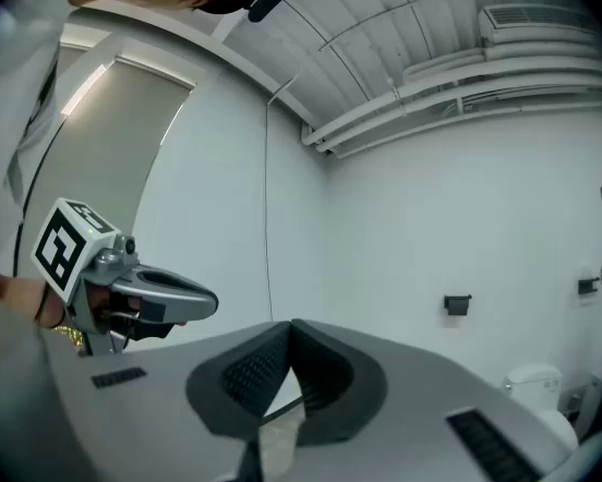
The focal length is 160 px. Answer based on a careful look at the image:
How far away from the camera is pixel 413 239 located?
119.3cm

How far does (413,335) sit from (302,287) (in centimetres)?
97.4

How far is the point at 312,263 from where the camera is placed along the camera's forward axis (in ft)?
4.90

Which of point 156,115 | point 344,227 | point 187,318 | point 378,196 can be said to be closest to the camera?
point 187,318

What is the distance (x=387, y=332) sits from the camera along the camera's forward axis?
3.874 ft

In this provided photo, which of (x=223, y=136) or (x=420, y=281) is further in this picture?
(x=420, y=281)

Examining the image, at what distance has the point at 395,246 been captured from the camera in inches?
50.53

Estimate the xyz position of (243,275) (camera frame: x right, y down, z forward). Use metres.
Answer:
(-0.353, 0.215, 0.970)

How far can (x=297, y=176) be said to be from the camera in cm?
146.1

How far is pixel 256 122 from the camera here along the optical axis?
1.16 m

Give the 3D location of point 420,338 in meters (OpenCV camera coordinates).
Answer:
(0.916, 0.734, 1.003)

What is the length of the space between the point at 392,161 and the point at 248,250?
4.966 feet

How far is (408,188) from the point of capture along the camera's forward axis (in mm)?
1272

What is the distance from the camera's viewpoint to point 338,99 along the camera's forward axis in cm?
136.6

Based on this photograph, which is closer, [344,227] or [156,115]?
[156,115]

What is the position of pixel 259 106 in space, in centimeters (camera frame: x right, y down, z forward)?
(-35.4, -120.4, 119.0)

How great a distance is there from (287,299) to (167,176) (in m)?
1.14

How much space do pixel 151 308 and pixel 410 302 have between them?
147.3 cm

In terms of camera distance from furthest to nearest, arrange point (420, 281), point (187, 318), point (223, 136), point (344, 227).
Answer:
point (344, 227) → point (420, 281) → point (223, 136) → point (187, 318)

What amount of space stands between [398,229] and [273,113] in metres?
1.54

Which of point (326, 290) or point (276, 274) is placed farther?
point (326, 290)

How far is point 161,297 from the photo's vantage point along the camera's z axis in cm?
11.0

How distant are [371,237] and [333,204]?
57.3 cm
